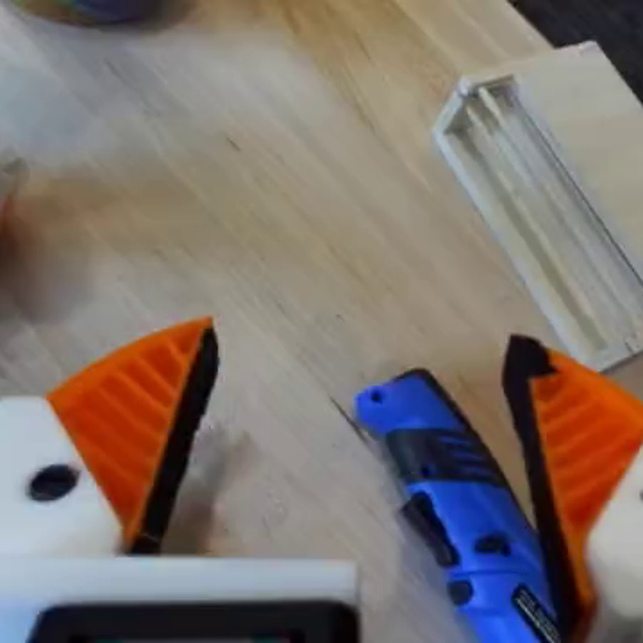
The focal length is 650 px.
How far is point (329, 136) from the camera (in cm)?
40.2
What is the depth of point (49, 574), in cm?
9.5
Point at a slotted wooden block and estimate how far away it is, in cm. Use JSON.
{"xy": [590, 197], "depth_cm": 37.1}
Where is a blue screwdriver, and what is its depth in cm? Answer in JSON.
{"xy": [461, 504], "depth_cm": 29.5}
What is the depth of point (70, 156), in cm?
35.2
